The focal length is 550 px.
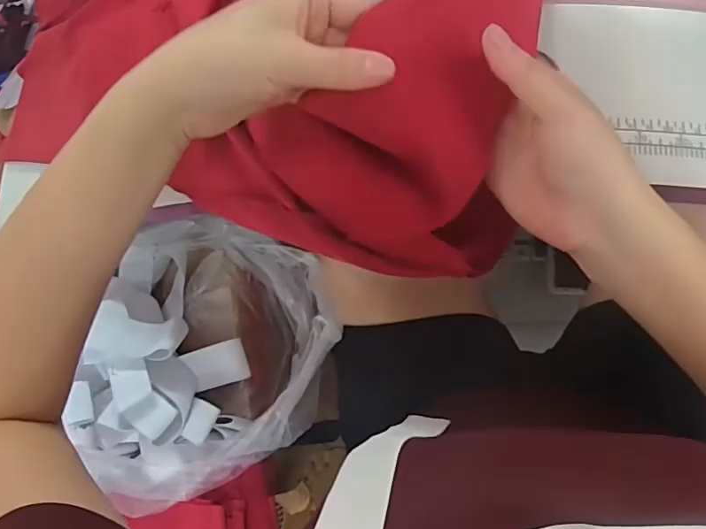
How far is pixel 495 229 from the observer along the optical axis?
33.0cm

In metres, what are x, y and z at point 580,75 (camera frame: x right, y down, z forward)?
(0.132, -0.122, 0.303)

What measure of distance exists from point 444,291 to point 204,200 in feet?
0.866

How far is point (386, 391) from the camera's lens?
57.5 centimetres

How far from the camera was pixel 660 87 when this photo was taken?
282mm

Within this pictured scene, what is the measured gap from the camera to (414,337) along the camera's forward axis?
1.855 ft

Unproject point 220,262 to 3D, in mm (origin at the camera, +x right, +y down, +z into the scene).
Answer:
(-136, -5, 545)

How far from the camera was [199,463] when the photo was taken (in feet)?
1.493

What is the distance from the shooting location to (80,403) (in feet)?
1.580

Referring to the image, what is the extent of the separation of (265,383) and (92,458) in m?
0.199

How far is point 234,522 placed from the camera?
45.1 centimetres

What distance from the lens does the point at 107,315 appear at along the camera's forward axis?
49.6 centimetres

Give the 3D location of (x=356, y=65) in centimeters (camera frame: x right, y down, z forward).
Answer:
(-0.2, -9.1, 23.9)

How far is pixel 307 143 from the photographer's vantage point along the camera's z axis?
1.007 ft
